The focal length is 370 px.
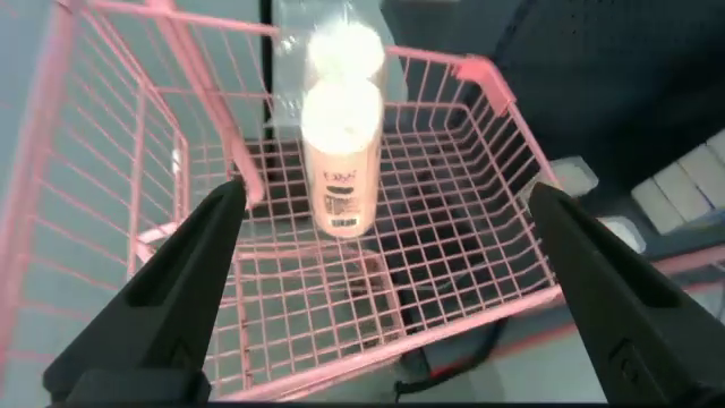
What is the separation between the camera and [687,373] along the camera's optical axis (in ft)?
0.225

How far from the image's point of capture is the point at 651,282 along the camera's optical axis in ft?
0.287

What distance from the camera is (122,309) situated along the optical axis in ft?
0.253

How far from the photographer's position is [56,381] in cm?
6.3

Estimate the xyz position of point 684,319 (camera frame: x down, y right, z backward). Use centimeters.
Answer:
(2.3, 6.7, -7.7)

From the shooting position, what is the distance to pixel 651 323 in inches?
3.00

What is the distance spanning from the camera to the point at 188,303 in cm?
8.6

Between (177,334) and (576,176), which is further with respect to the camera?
(576,176)

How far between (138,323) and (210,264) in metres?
0.027

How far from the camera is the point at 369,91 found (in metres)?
0.324

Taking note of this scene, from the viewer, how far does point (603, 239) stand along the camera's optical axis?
0.101 m

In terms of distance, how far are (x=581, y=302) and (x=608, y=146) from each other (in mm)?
837

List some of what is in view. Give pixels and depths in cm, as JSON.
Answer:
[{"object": "pack", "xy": [340, 147], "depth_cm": 29.8}, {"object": "cart", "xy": [476, 70], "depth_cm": 48.1}]

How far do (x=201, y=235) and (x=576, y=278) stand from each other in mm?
105

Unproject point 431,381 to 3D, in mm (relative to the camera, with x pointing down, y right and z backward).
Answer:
(389, 159, -846)

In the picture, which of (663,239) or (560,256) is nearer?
(560,256)

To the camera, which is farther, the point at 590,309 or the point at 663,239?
the point at 663,239

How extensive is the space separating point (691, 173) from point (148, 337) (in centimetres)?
83.2
